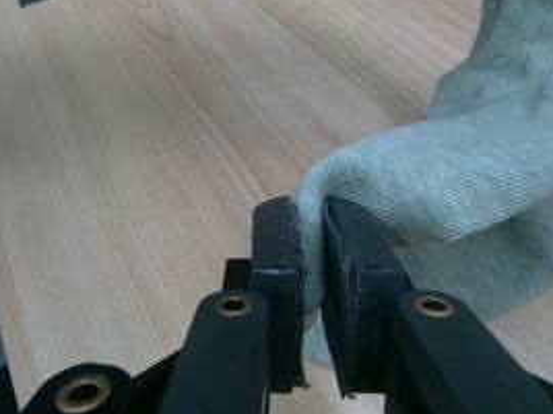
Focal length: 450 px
Please identify which of the point at (x=102, y=15) and the point at (x=355, y=153) is nearest the camera.
Answer: point at (x=355, y=153)
Which is the more faraway one, the point at (x=178, y=314) or the point at (x=170, y=112)?
Answer: point at (x=170, y=112)
Report the depth value at the point at (x=205, y=274). (Unit: centimetres) Just the number.
Answer: 17.2
Please tell me the depth of the point at (x=194, y=176) as seen from the camera. (Unit: centimetres) Just the number.
Answer: 19.8
